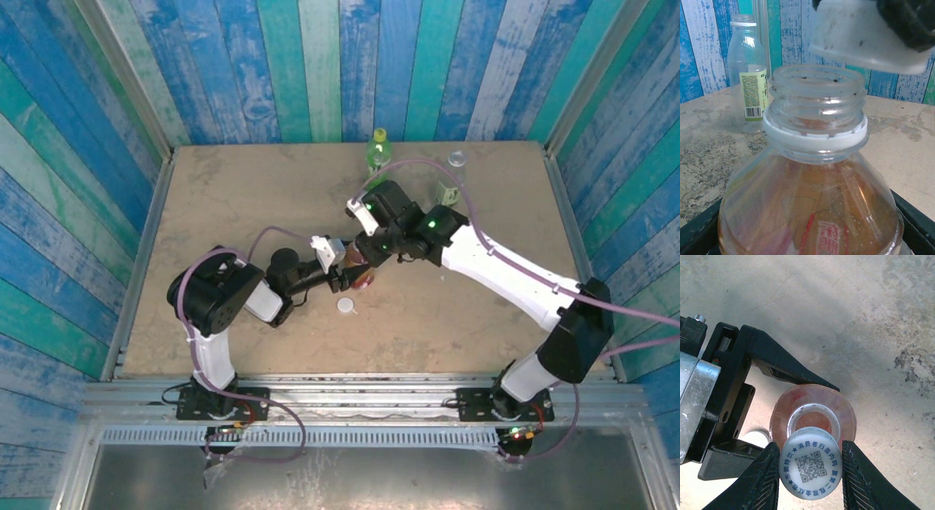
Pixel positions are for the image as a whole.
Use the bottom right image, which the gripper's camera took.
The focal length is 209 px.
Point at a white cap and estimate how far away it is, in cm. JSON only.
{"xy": [812, 469], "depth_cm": 9.2}
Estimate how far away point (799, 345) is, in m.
0.309
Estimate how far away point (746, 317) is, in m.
0.317
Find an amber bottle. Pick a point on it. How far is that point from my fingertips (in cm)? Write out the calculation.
Where the fingertips would meet: at (811, 452), depth: about 9.6 cm
Amber bottle: at (842, 409), depth: about 13.7 cm
Forward = object depth - fingertip depth = 13.7 - 9.6 = 4.1 cm
Right of the fingertips: about 2.1 cm
Down from the fingertips: about -1.4 cm
Total distance = sqrt(forward^2 + right^2 + down^2) = sqrt(4.1^2 + 2.1^2 + (-1.4)^2) = 4.8 cm
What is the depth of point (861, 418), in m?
0.289
